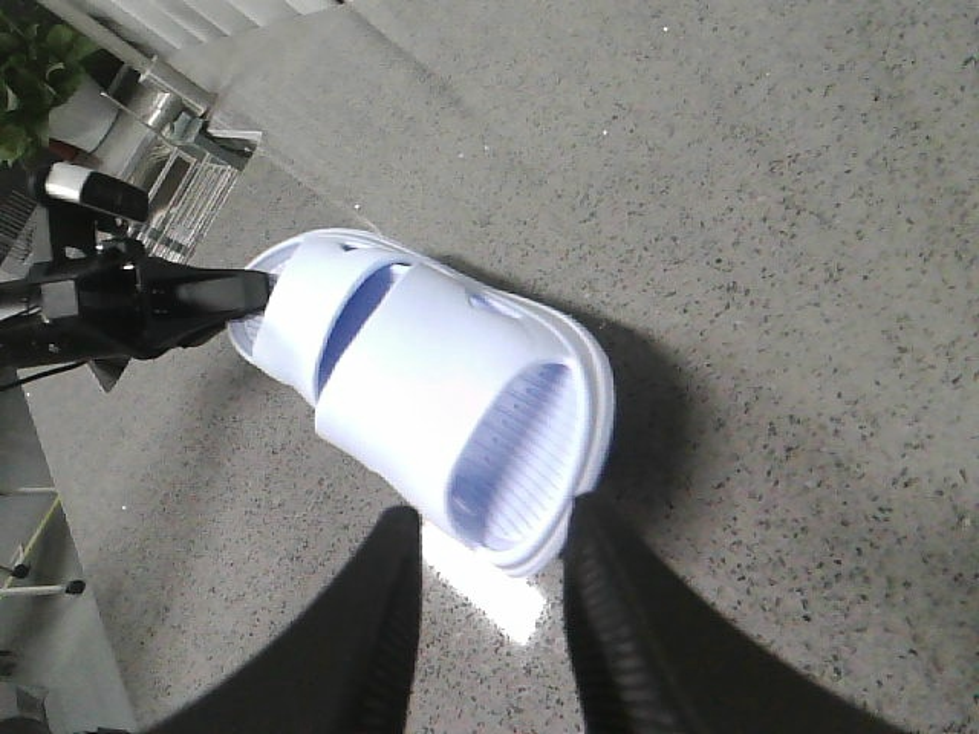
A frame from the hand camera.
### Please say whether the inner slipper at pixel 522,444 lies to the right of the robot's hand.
Yep

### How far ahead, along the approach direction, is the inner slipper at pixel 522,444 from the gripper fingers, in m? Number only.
0.162

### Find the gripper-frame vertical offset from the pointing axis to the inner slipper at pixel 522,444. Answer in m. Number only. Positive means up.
-0.066

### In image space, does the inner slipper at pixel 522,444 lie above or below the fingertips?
Above

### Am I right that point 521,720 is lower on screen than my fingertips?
Yep

